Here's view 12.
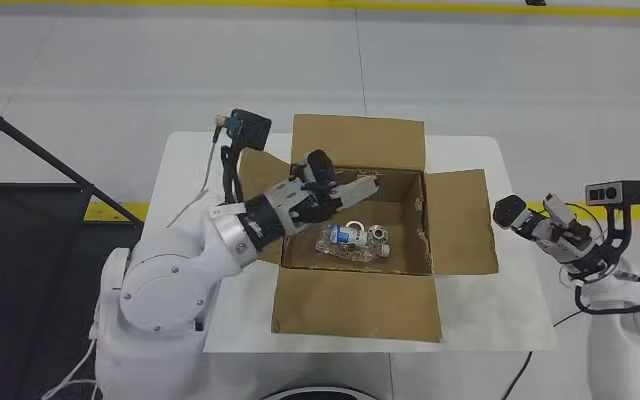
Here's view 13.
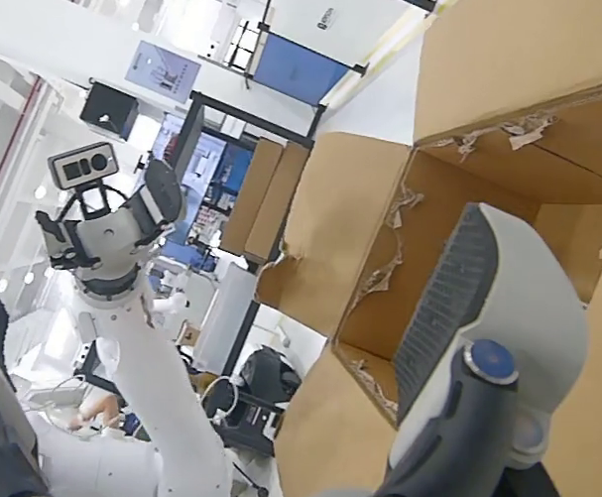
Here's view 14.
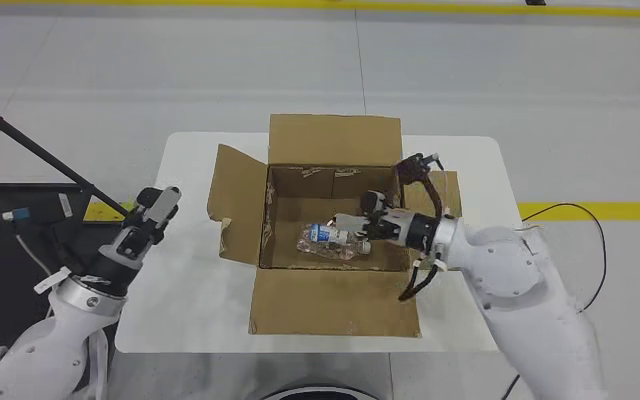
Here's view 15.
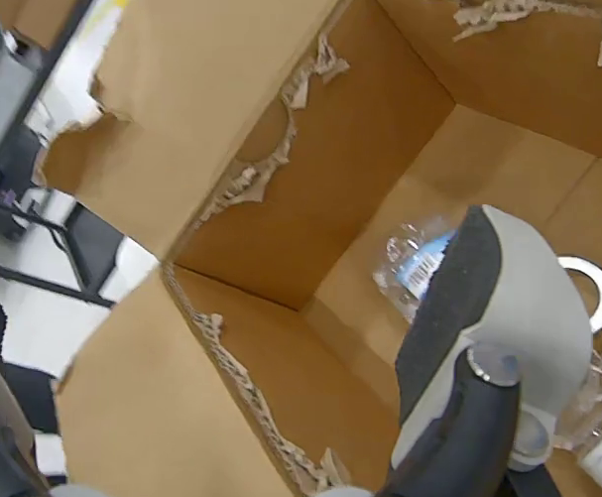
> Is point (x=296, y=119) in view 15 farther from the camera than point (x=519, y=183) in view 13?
no
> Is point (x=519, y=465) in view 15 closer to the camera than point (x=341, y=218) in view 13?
yes
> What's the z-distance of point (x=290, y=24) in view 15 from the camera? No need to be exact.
about 0.30 m
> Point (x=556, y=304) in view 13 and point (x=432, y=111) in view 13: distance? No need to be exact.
about 0.43 m
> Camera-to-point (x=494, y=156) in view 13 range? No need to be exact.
about 0.46 m
